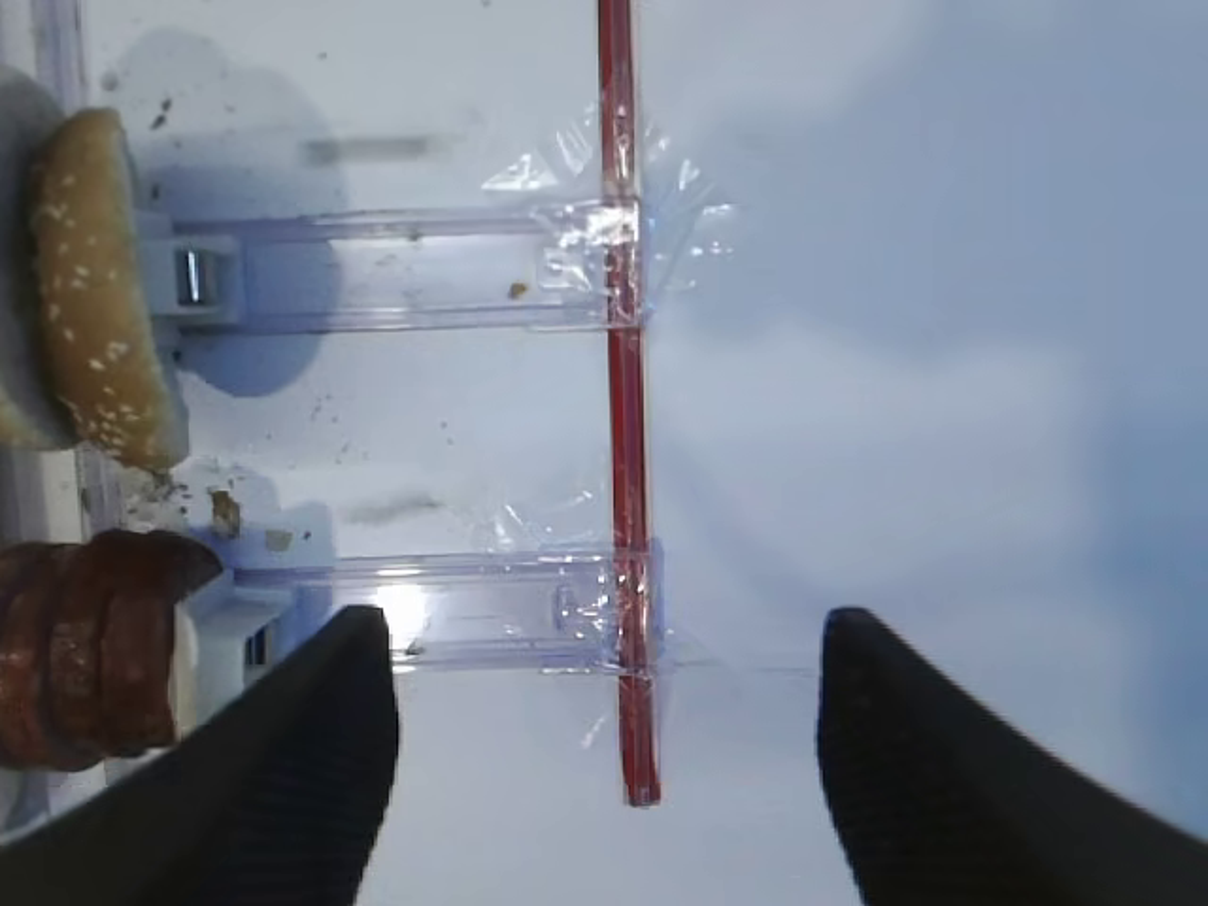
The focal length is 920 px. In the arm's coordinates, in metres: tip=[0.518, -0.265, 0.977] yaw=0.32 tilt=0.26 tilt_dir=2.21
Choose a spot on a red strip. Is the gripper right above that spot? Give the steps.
Red strip: pixel (623, 376)
Going straight down, the gripper lands at: (649, 461)
Offset right in the image ≈ -0.009 m
Offset up in the image ≈ 0.026 m
Image right, in the arm's axes = (cos(yaw), sin(yaw)) = (cos(0.32), sin(0.32)) = (0.949, 0.315)
Image up, in the arm's axes = (-sin(yaw), cos(yaw)) = (-0.315, 0.949)
Move = offset right × image right + offset up × image up = -0.009 × (0.949, 0.315) + 0.026 × (-0.315, 0.949) = (-0.017, 0.022) m
New position = tip + move = (0.518, -0.265) + (-0.017, 0.022) = (0.501, -0.243) m
Length of the move = √((-0.017)² + 0.022²) = 0.028 m
Lined up (within 0.02 m)? 0.028 ≥ 0.02, so no
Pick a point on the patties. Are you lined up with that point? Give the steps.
Patties: pixel (83, 642)
Going straight down, the gripper lands at: (649, 461)
Offset right in the image ≈ -0.140 m
Offset up in the image ≈ -0.039 m
Image right, in the arm's axes = (cos(yaw), sin(yaw)) = (cos(0.32), sin(0.32)) = (0.949, 0.315)
Image up, in the arm's axes = (-sin(yaw), cos(yaw)) = (-0.315, 0.949)
Move = offset right × image right + offset up × image up = -0.140 × (0.949, 0.315) + (-0.039) × (-0.315, 0.949) = (-0.121, -0.081) m
New position = tip + move = (0.518, -0.265) + (-0.121, -0.081) = (0.397, -0.346) m
Length of the move = √((-0.121)² + (-0.081)²) = 0.146 m
Lined up (within 0.02 m)? 0.146 ≥ 0.02, so no
